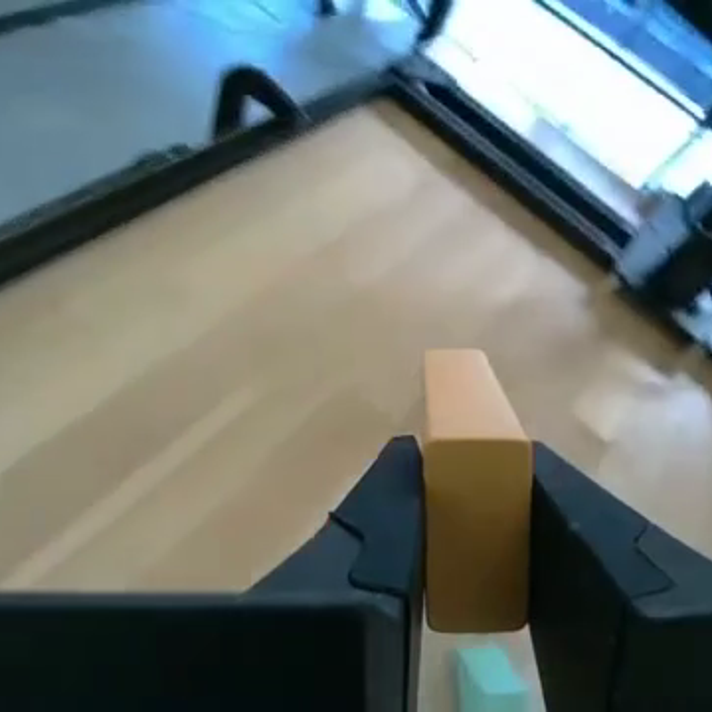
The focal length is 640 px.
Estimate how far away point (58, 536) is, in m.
0.334
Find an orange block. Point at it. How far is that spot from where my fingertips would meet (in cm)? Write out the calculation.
Where the fingertips would meet: at (474, 475), depth ≈ 11.0 cm
Orange block: at (477, 447), depth ≈ 8.6 cm
Forward = object depth − fingertip depth = 8.6 − 11.0 = -2.4 cm
Right of the fingertips ≈ -0.2 cm
Down from the fingertips ≈ -0.8 cm
Distance = √(forward² + right² + down²) = √((-2.4)² + (-0.2)² + (-0.8)²) = 2.5 cm
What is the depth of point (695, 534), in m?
0.506
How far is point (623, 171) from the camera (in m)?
0.753
